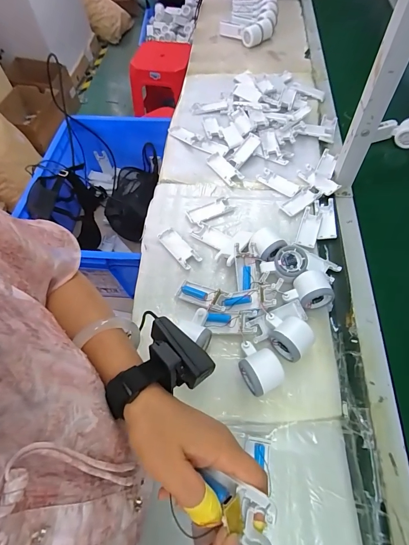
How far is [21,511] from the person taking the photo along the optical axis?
19.5 cm

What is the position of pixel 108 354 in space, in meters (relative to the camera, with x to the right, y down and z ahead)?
(-0.090, 0.077, 0.302)

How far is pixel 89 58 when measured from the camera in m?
2.316

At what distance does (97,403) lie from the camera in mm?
264

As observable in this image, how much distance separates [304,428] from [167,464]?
0.325 metres

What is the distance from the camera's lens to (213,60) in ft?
3.377

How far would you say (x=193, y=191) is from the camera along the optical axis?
0.733 metres

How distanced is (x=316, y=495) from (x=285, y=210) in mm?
508

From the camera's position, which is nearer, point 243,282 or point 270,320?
point 270,320

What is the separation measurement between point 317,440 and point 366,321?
0.222 m

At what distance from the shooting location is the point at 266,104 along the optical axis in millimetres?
853

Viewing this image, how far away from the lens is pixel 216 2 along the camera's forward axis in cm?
125.1

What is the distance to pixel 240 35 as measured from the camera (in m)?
1.069

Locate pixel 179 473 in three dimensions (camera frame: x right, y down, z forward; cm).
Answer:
(-1.8, 14.2, 23.0)

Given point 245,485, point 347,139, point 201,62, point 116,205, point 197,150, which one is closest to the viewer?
point 245,485

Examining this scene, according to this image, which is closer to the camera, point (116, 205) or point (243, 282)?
point (243, 282)

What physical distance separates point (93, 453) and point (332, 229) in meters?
0.582

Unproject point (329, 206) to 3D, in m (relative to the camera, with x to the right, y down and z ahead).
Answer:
(0.276, -0.146, 0.687)

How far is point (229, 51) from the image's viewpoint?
104.0 cm

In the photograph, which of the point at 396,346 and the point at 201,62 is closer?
the point at 396,346

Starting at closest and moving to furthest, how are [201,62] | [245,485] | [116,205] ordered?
[245,485] < [116,205] < [201,62]

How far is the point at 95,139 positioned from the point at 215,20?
0.664m

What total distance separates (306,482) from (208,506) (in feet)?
0.976
